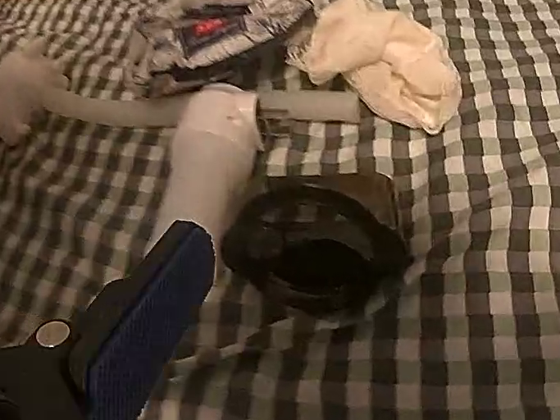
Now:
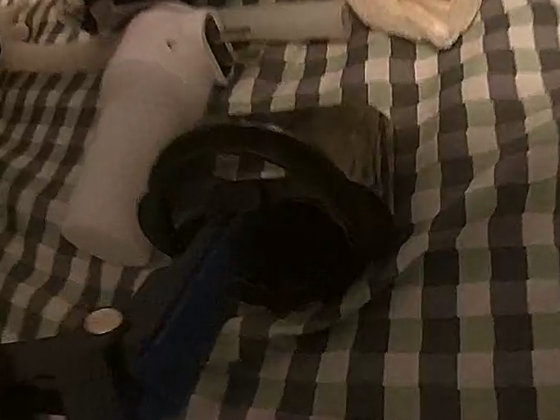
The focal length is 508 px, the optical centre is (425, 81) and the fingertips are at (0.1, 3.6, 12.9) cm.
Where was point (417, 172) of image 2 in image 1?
[414, 221]
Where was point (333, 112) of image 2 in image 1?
[355, 178]
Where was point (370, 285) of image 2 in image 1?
[385, 294]
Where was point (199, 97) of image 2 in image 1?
[249, 160]
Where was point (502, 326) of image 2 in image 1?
[473, 321]
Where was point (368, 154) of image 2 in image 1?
[385, 208]
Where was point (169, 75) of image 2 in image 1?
[231, 144]
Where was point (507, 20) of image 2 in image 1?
[477, 116]
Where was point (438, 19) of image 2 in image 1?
[428, 113]
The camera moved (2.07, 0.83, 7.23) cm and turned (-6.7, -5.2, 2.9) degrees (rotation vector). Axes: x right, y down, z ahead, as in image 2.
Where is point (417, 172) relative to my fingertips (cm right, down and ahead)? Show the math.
Same point in image 1: (414, 221)
Lens distortion: small
With the camera's turn undone = (414, 221) rotated by (6.7, 5.2, -2.9) degrees = (465, 158)
Shift in x = 465 - 417 = 48 px
Pixels from centre = 465 - 425 = 40 px
Depth = (focal length * move right - pixels from centre * move ahead) / shift = (508 * 2.07 - 40 * 7.23) / 48 = (1051.56 - 289.2) / 48 = 762.36 / 48 = 15.9 cm
Right of the camera = (x - centre x) * depth / focal length = (417 - 425) * 15.9 / 508 = -0.3 cm
Down from the camera = (y - centre y) * depth / focal length = (172 - 81) * 15.9 / 508 = 2.8 cm
From the fingertips = (right, down, depth) - fingertips = (-0.3, 2.8, 15.9) - (0.1, 3.6, 12.9) = (-0.4, -0.8, 3.0) cm
Between the fingers? no
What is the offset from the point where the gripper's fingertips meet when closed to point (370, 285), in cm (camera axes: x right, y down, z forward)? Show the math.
Same point in image 1: (385, 294)
Lens distortion: large, but it mostly cancels out here
With the camera's turn undone = (385, 294) rotated by (6.7, 5.2, -2.9) degrees = (441, 227)
Shift in x = 441 - 370 = 71 px
Pixels from centre = 441 - 425 = 16 px
Depth = (focal length * move right - pixels from centre * move ahead) / shift = (508 * 2.07 - 16 * 7.23) / 71 = (1051.56 - 115.68) / 71 = 935.88 / 71 = 13.2 cm
Right of the camera ≈ -1.5 cm
Down from the camera ≈ 5.6 cm
From the fingertips = (right, down, depth) - fingertips = (-1.5, 5.6, 13.2) - (0.1, 3.6, 12.9) = (-1.6, 2.0, 0.3) cm
Between the fingers? no
